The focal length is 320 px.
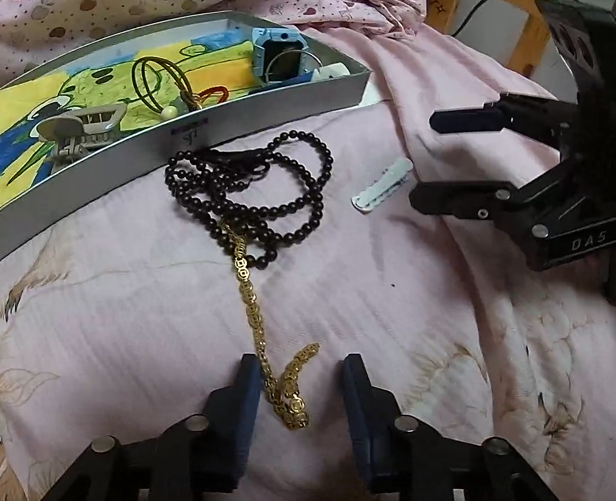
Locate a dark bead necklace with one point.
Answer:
(255,194)

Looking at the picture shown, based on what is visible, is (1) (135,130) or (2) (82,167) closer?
(2) (82,167)

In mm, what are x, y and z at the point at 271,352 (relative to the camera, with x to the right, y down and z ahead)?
(-14, 39, 117)

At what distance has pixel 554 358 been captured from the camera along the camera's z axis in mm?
130

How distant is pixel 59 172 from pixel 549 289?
29.1 cm

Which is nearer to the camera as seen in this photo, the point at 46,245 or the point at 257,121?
the point at 46,245

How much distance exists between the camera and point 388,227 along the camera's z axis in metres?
0.166

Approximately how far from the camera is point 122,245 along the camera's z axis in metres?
0.134

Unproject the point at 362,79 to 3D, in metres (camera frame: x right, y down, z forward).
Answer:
(0.045, -0.141, 0.230)

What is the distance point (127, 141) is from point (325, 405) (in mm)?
158

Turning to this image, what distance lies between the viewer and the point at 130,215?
14.7cm

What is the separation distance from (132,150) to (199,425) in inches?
5.65

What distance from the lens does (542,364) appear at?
12.7cm

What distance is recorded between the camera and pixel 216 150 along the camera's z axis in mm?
185

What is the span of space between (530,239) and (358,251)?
0.267 feet

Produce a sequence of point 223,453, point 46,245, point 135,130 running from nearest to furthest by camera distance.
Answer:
point 223,453
point 46,245
point 135,130

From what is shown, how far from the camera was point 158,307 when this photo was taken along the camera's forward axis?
11.8cm

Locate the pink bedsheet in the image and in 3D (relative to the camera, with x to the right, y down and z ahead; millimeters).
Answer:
(117,328), at (-77, 30, 108)

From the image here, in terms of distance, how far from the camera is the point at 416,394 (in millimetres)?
113
